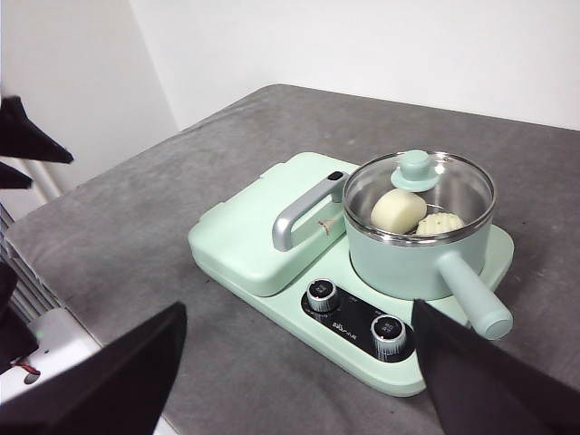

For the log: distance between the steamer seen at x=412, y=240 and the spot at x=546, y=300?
211 mm.

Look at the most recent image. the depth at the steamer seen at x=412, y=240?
386 mm.

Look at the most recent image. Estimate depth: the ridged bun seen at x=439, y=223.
430 mm.

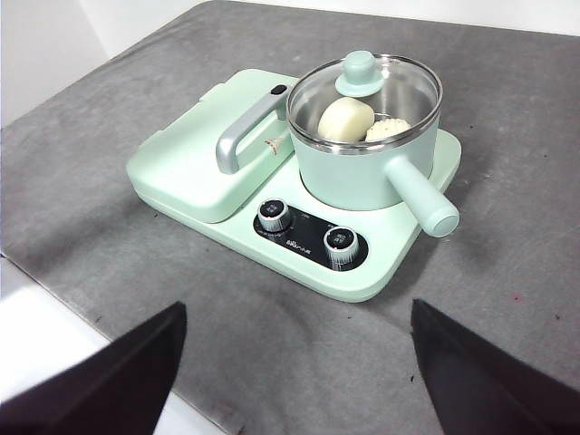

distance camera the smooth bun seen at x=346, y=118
436 mm.

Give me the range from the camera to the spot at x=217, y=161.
458 mm.

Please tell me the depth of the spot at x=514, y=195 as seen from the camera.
482 mm.

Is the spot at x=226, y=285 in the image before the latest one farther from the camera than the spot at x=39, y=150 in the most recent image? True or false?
False.

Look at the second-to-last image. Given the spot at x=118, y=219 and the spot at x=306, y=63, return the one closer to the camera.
The spot at x=118, y=219.

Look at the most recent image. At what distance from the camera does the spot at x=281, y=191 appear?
475 mm.

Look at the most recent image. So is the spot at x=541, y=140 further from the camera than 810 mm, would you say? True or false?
False.

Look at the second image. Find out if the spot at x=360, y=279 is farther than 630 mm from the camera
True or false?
False.

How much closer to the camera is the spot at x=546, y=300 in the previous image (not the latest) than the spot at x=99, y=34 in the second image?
1059 mm.

